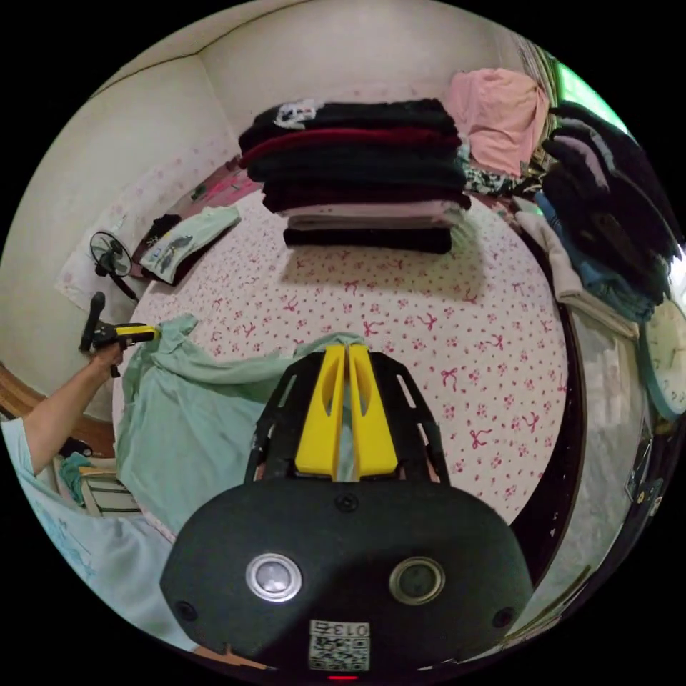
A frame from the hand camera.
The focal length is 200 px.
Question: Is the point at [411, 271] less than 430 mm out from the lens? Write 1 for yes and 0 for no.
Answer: 1

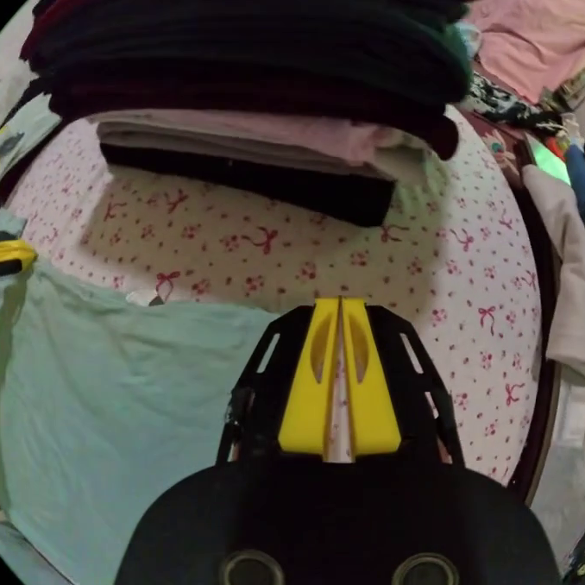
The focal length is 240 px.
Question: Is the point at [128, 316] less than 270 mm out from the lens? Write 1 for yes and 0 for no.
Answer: 1

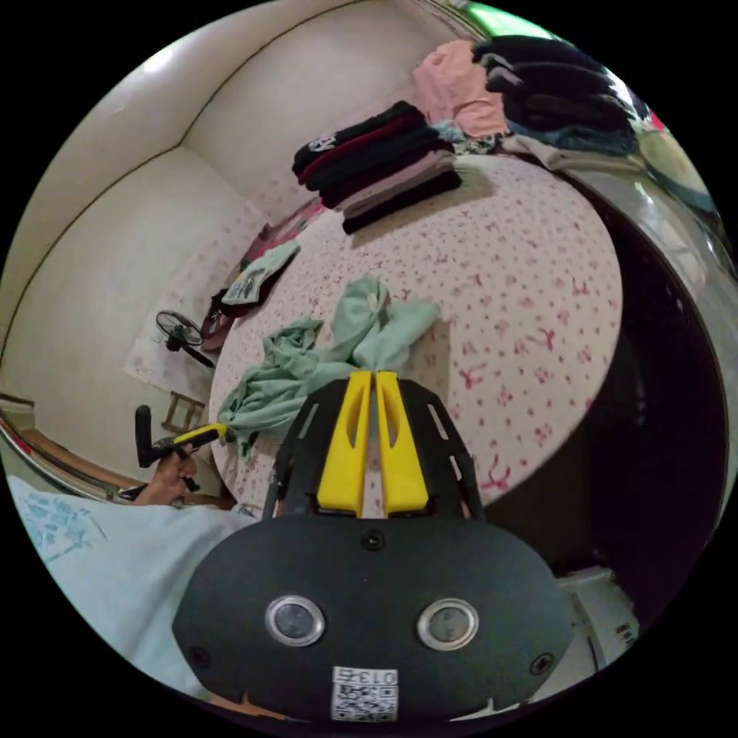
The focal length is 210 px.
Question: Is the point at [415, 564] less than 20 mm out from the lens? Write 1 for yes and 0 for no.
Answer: 0

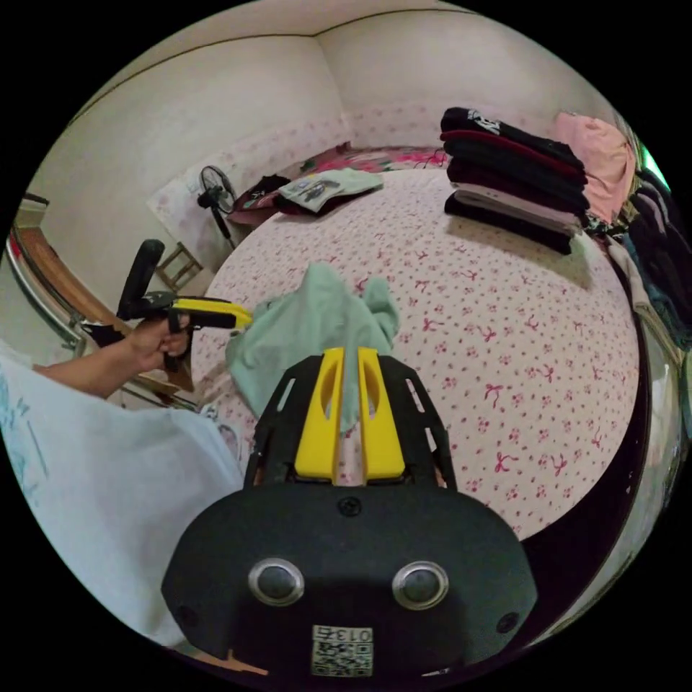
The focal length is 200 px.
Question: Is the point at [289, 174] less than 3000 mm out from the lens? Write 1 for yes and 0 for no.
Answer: 1

